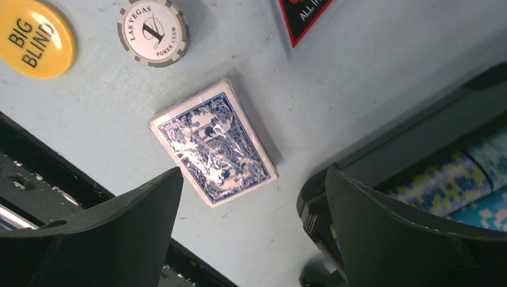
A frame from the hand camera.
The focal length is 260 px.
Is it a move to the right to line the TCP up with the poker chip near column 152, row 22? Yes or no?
No.
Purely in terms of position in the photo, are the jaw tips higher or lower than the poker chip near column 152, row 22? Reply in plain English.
In the photo, the jaw tips appear lower than the poker chip near column 152, row 22.
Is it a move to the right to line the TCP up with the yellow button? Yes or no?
No.
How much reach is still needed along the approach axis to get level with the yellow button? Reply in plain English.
78 millimeters forward.
